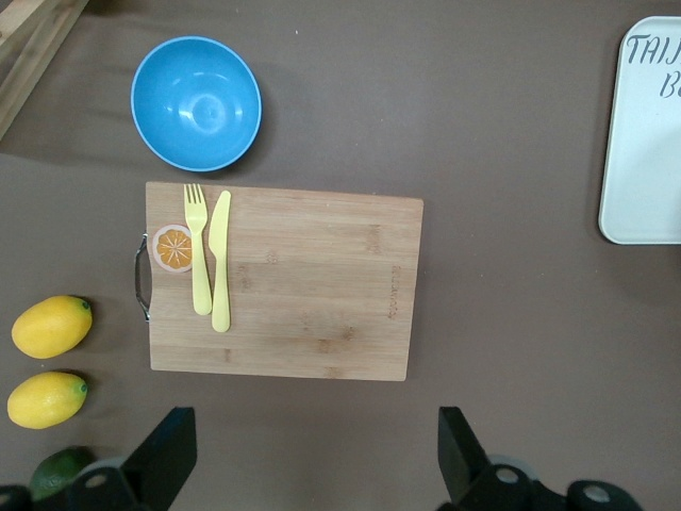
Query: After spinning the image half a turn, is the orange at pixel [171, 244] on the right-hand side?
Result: yes
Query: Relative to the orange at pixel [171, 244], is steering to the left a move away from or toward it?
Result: toward
